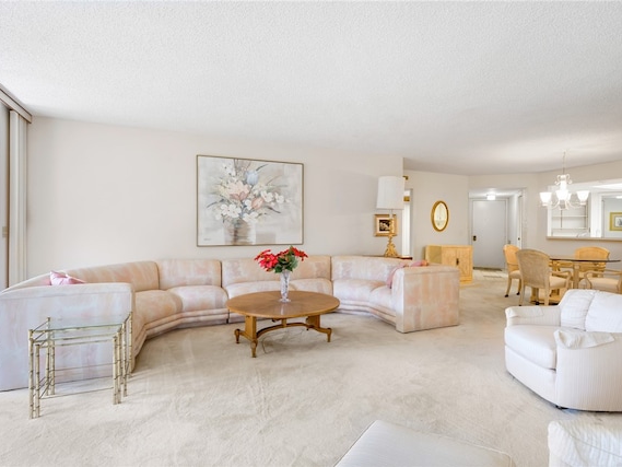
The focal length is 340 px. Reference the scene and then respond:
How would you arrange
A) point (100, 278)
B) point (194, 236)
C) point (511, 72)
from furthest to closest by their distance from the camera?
point (194, 236) > point (100, 278) > point (511, 72)

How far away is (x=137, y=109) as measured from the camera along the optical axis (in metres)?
3.72

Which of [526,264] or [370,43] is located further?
[526,264]

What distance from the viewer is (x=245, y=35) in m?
2.22

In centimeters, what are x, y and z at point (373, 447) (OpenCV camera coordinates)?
(22, 74, 117)

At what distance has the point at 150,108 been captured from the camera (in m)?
3.68

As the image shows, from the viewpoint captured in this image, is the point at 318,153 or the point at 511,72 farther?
the point at 318,153

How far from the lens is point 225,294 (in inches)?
164

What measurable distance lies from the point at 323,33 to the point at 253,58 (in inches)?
24.7

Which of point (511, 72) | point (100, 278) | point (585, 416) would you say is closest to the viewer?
point (585, 416)

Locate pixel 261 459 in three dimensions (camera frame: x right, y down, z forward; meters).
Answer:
(-0.24, 1.13, 1.71)

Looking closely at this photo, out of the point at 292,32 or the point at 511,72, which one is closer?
the point at 292,32

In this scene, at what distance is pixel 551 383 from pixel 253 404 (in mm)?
1953

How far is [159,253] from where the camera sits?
4558 millimetres

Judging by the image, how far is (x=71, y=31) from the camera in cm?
224

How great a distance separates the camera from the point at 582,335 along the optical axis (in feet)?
6.81

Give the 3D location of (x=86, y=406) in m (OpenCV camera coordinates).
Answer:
(-1.44, 1.11, 2.26)

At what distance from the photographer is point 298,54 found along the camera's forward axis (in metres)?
2.43

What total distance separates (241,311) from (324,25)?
7.63 ft

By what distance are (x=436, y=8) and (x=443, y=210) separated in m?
6.20

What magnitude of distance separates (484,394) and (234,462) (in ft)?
5.66

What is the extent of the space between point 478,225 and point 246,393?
946 centimetres

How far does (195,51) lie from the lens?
2459 millimetres
